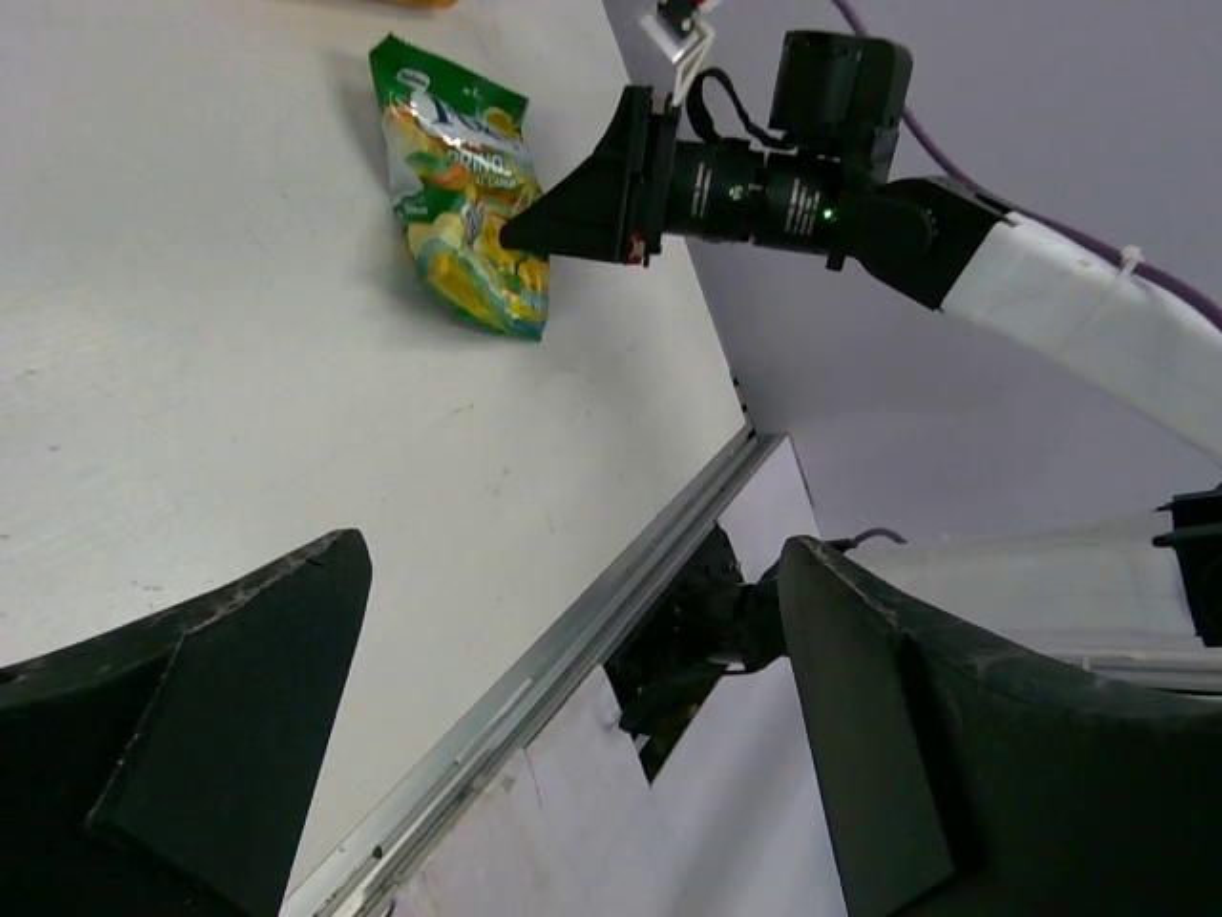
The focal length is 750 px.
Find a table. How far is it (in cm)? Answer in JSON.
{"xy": [191, 421], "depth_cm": 33.4}
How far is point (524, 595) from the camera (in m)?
0.484
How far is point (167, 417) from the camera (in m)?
0.327
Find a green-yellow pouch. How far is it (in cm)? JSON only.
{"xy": [451, 169], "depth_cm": 43.0}
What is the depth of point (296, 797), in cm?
11.8
